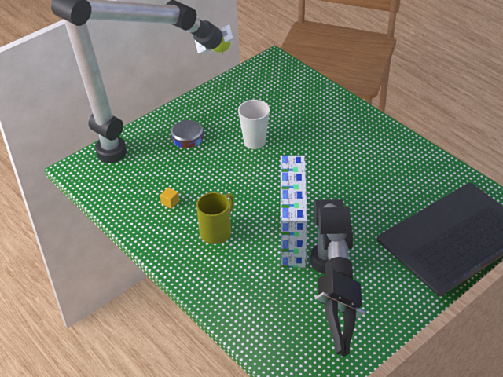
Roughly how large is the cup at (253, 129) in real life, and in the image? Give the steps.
Physical size ≈ 12.8 cm
Edge pixels: (253, 100), (253, 148)
Size in pixels = 148 − 100 = 48 px
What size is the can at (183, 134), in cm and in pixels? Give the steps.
Physical size ≈ 8.2 cm
Edge pixels: (171, 134), (202, 134)
Size in pixels = 202 − 171 = 31 px
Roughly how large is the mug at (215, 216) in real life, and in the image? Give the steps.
Physical size ≈ 12.0 cm
Edge pixels: (215, 192), (215, 243)
Size in pixels = 243 − 192 = 51 px
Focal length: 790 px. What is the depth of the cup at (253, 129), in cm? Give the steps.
Depth = focal length × physical size ÷ size in pixels = 790 × 12.8 ÷ 48 = 210.7 cm
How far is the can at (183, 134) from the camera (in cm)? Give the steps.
Depth = focal length × physical size ÷ size in pixels = 790 × 8.2 ÷ 31 = 209.0 cm
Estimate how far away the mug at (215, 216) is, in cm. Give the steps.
Depth = focal length × physical size ÷ size in pixels = 790 × 12.0 ÷ 51 = 185.9 cm
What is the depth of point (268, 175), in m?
2.04
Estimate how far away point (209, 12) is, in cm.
245.5
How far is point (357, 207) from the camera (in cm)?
194.9
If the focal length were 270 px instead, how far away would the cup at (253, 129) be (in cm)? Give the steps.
Depth = focal length × physical size ÷ size in pixels = 270 × 12.8 ÷ 48 = 72.0 cm
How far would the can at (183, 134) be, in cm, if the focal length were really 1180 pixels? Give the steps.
Depth = focal length × physical size ÷ size in pixels = 1180 × 8.2 ÷ 31 = 312.1 cm
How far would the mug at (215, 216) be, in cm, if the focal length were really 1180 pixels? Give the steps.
Depth = focal length × physical size ÷ size in pixels = 1180 × 12.0 ÷ 51 = 277.6 cm
